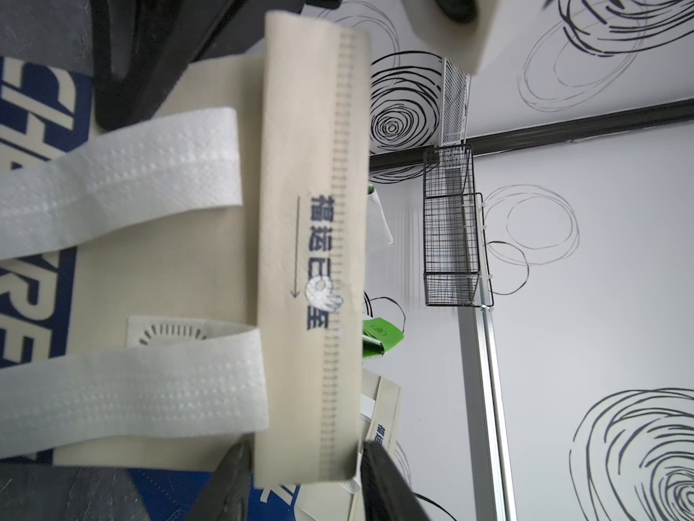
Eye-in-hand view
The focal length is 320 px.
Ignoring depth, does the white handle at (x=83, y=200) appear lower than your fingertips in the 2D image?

no

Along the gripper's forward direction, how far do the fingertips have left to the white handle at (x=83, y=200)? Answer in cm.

2.4 centimetres

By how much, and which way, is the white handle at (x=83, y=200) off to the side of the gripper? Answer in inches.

2.5 inches left

